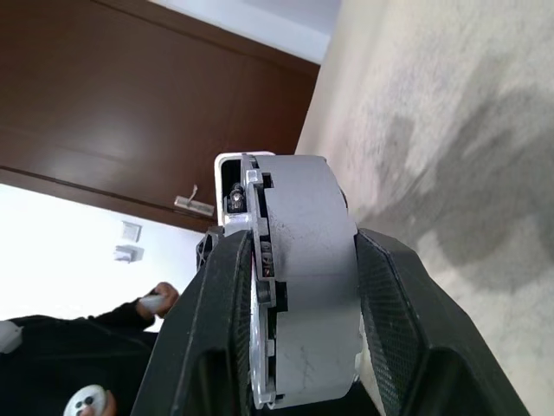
**Which of these two is further from the camera: the lid at (260, 259), the surface at (474, 300)? Tell me briefly.**
The surface at (474, 300) is deeper.

**For the log: distance between the lid at (260, 259) and the housing at (308, 285)? Tell me briefly.**
Close to 1.5 centimetres.

**Which is the far one, the surface at (306, 169) or the surface at (351, 120)? Tell me briefly.**
Looks like the surface at (351, 120).

**Distance of the housing at (308, 285) from the lens? Tell me briefly.**
Somewhere near 9.6 centimetres.

**What depth does the camera see the surface at (305, 221) at? Tell me briefly.**
About 10.0 centimetres from the camera.

**If I'm looking through this camera, how far away is the surface at (326, 268)? Tell me briefly.**
9.5 centimetres.

**Which one is more in the foreground, the surface at (361, 142) or the surface at (299, 202)? Tell me briefly.**
I'd say the surface at (299, 202).

**How far apart are the surface at (361, 142) and the surface at (474, 300) in real space, point to point? Tell me briefly.**
About 23.9 centimetres apart.

